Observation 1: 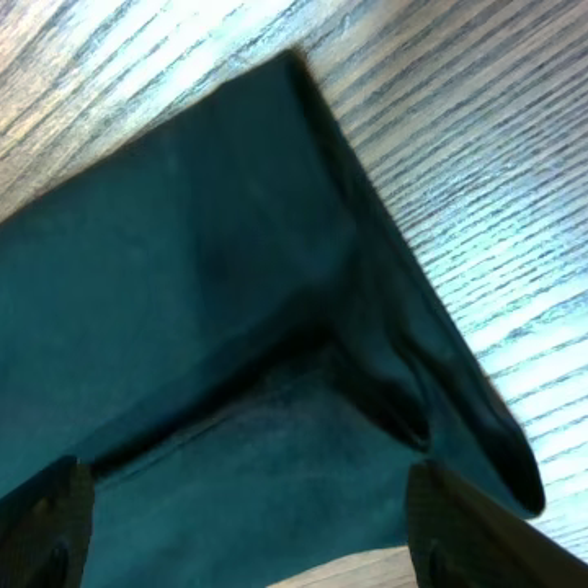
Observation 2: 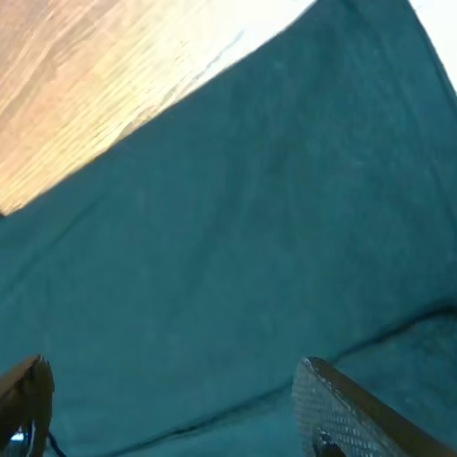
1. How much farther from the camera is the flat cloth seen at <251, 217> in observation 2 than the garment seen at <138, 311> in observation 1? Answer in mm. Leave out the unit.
107
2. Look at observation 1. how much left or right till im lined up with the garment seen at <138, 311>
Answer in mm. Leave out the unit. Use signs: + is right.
-34
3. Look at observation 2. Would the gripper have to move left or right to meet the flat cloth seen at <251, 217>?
right
